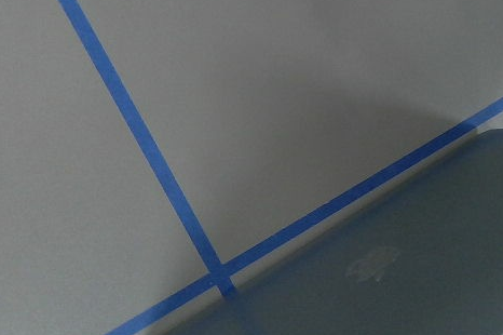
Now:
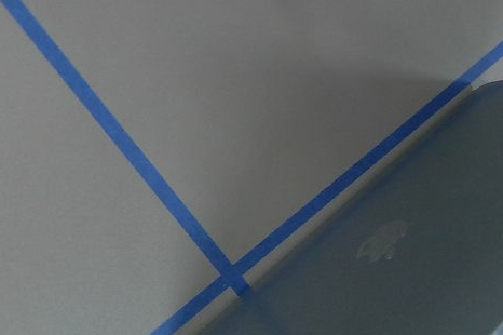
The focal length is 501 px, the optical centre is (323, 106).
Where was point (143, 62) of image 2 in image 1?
[170, 56]
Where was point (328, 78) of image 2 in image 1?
[342, 100]
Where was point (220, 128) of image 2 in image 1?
[232, 131]
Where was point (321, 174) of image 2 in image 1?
[320, 191]
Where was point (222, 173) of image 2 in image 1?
[227, 174]
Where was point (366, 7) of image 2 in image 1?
[388, 38]
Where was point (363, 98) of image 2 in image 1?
[371, 125]
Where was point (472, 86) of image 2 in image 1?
[477, 130]
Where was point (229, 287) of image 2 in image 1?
[215, 286]
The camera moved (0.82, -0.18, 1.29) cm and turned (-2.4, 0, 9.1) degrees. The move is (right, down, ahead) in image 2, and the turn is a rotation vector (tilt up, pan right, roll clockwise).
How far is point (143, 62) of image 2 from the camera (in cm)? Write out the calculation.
Match in image 1: (170, 56)
Lens distortion: small
Without the rotation = (170, 56) rotated by (2.4, 0, -9.1) degrees = (162, 60)
Shift in x = 162 − 143 = 19 px
Pixels from centre = 162 − 323 = -161 px
Depth = (focal length × move right − pixels from centre × move ahead) / shift = (501 × 0.82 − (-161) × 1.29) / 19 = (410.82 − (-207.69)) / 19 = 618.51 / 19 = 32.6 cm
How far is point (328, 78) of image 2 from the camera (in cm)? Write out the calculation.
Match in image 1: (342, 100)
Lens distortion: small
Without the rotation = (342, 100) rotated by (2.4, 0, -9.1) degrees = (339, 76)
Shift in x = 339 − 328 = 11 px
Pixels from centre = 339 − 323 = 16 px
Depth = (focal length × move right − pixels from centre × move ahead) / shift = (501 × 0.82 − 16 × 1.29) / 11 = (410.82 − 20.64) / 11 = 390.18 / 11 = 35.5 cm
